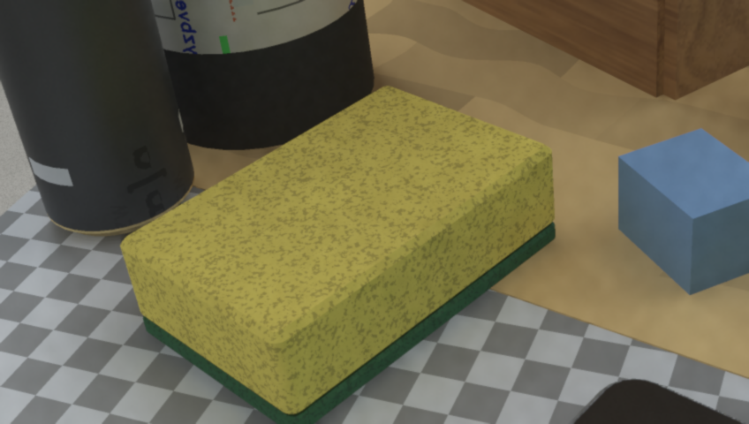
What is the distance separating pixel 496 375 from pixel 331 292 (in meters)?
0.05

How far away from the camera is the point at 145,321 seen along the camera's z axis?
34.0 cm

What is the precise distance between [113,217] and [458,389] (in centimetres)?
13.9

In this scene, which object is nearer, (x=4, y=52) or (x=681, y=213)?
(x=681, y=213)

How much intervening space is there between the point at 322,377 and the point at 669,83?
0.626 ft

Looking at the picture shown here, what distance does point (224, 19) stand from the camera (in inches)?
15.58

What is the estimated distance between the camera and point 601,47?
1.430 feet

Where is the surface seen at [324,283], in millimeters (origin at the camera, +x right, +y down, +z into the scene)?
(-13, 19, 297)

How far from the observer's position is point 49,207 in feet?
1.27

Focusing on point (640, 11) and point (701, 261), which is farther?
point (640, 11)

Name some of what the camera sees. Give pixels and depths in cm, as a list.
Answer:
- block (687, 208): 31.6 cm

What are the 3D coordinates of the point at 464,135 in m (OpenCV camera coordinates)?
(0.027, -0.023, 0.349)

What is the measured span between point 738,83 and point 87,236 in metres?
0.24

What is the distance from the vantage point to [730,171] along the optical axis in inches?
12.92

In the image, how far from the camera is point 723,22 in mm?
412

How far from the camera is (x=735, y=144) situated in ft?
1.27

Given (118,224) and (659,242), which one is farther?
(118,224)

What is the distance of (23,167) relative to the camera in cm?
194.4
